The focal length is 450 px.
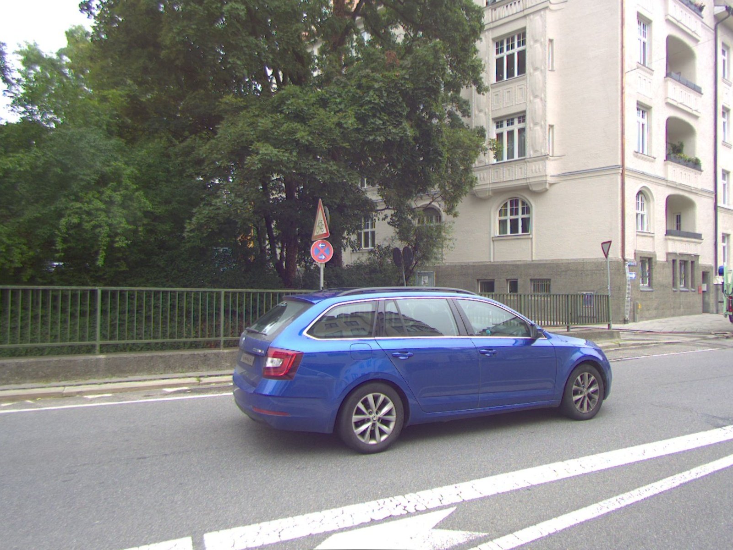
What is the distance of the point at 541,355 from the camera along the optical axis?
16.2 ft

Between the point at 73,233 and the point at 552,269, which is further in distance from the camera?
the point at 552,269

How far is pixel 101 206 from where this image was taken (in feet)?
35.1

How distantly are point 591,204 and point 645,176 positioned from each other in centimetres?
348

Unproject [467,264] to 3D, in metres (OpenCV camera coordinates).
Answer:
(5.41, -0.54, 24.37)

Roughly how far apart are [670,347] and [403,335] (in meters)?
9.76

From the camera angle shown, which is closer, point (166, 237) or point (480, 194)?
point (166, 237)

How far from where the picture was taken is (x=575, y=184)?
2117cm

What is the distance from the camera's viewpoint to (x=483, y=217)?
2392 centimetres

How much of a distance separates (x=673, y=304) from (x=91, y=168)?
25537mm

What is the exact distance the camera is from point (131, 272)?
12.6m

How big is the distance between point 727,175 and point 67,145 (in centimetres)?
3319

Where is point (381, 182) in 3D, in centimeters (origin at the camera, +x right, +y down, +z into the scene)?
(56, -335, 1701)

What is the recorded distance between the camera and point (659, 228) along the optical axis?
73.5ft

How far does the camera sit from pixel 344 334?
406 cm

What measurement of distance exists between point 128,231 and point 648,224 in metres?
22.3

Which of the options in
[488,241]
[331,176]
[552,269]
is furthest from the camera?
[488,241]

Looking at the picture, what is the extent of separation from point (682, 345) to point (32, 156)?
17.2m

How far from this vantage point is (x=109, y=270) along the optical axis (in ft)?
39.1

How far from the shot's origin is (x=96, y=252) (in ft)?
33.7

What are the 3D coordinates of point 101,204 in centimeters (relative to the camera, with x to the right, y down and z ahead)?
(-626, -159, 1061)

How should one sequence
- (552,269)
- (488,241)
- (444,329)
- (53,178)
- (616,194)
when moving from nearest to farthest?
1. (444,329)
2. (53,178)
3. (616,194)
4. (552,269)
5. (488,241)

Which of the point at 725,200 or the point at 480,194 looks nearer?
the point at 480,194
